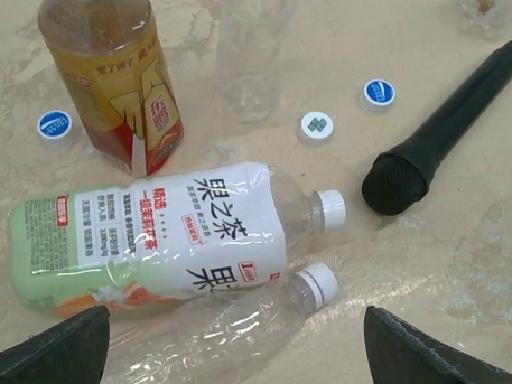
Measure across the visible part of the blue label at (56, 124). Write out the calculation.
True size ≈ 2.6 cm
Endpoints: (39, 124), (70, 124)
Size in the image = 70 - 39 = 31 px
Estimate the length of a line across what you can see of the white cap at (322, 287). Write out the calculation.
True size ≈ 2.9 cm
Endpoints: (310, 265), (330, 300)
Size in the image = √((330 - 310)² + (300 - 265)²) = 40 px
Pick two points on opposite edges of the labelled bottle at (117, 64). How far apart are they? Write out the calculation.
True size ≈ 6.5 cm
Endpoints: (66, 87), (161, 45)
Size in the image = √((161 - 66)² + (87 - 45)²) = 104 px
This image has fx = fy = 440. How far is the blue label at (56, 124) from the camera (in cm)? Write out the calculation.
Distance from the camera = focal length · true size / size in the image = 440 · 2.6 / 31 = 36.9 cm
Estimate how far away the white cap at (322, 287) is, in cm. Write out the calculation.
Distance from the camera = focal length · true size / size in the image = 440 · 2.9 / 40 = 31.9 cm
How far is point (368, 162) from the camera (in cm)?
38.8
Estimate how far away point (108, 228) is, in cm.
27.2
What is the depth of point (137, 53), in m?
0.255
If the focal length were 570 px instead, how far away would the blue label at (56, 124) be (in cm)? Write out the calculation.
Distance from the camera = focal length · true size / size in the image = 570 · 2.6 / 31 = 47.8 cm
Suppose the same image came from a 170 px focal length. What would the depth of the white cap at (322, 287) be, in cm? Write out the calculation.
Distance from the camera = focal length · true size / size in the image = 170 · 2.9 / 40 = 12.3 cm
